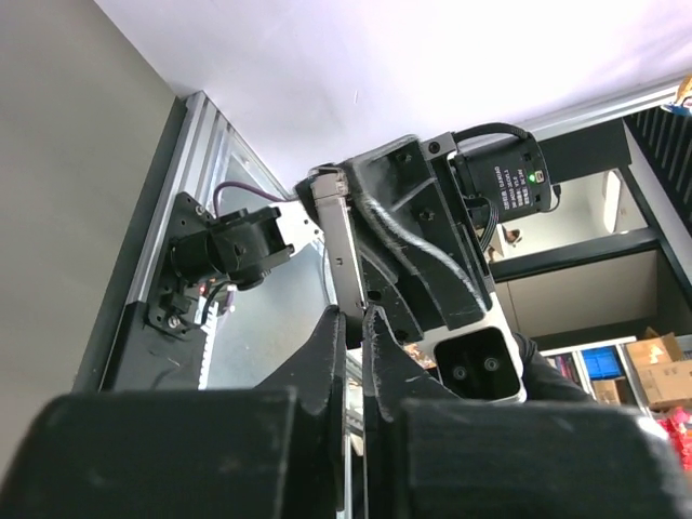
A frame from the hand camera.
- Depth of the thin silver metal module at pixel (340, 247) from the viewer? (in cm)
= 13.4
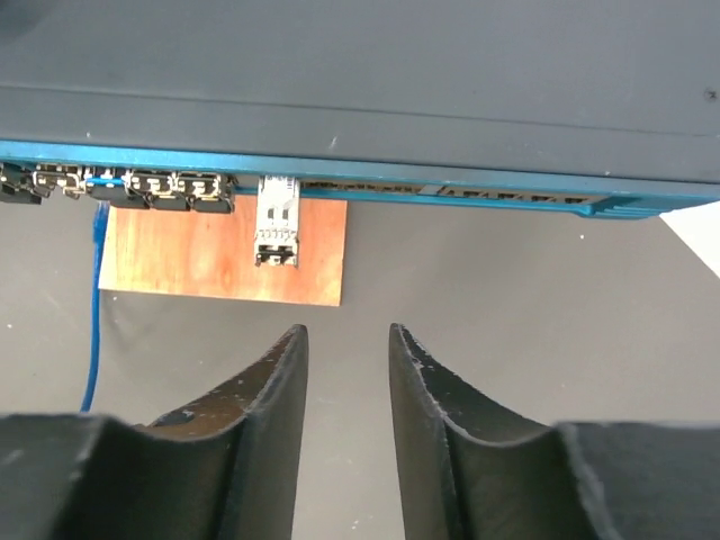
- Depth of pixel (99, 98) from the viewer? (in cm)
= 13.0
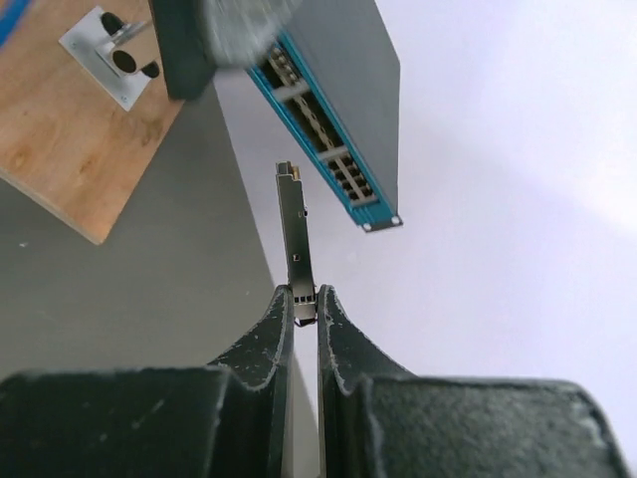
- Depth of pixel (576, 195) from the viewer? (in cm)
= 53.5
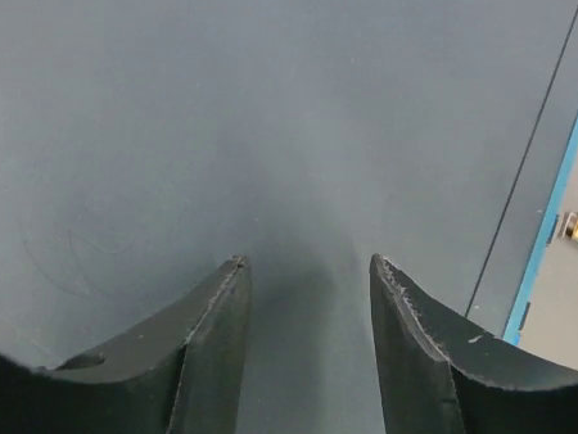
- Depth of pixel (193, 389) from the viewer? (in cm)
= 8.4
